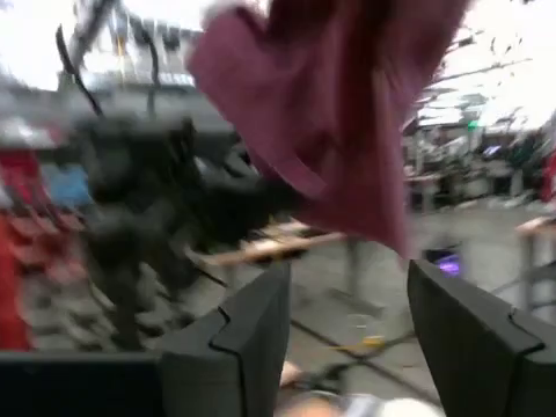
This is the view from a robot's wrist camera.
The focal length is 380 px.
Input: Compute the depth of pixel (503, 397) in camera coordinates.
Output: That's 0.06 metres.
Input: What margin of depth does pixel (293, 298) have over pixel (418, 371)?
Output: Pixel (293, 298) is farther by 1.36 metres.
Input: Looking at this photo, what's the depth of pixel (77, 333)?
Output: About 2.10 metres.
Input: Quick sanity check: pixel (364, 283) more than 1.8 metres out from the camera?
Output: Yes
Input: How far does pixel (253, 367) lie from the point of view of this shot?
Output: 0.07 metres from the camera.
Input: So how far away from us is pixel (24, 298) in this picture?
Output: It's 2.13 metres away.
